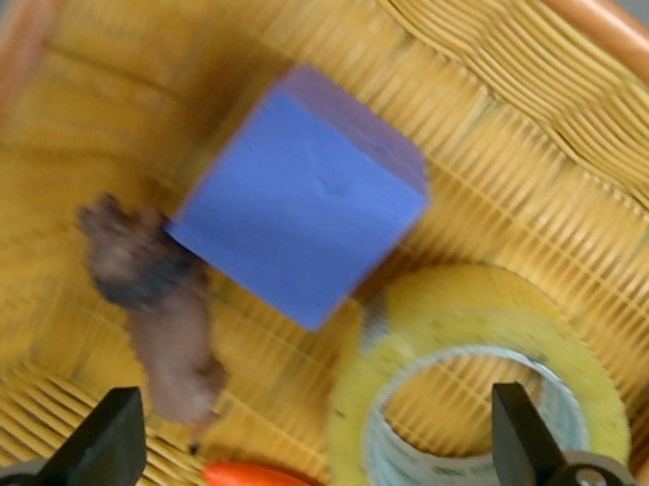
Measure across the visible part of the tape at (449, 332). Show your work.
Physical size ≈ 10.3 cm
Opposite edges: (329, 465), (575, 338)
Apparent size = √((575 - 329)² + (465 - 338)²) = 277 px
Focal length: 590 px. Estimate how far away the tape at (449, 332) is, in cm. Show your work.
Distance = focal length · physical size / apparent size = 590 · 10.3 / 277 = 21.9 cm
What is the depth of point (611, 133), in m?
0.208
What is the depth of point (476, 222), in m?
0.247
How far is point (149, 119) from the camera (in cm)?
23.8
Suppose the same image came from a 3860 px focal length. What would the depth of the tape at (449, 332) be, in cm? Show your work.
Distance = focal length · physical size / apparent size = 3860 · 10.3 / 277 = 143.5 cm
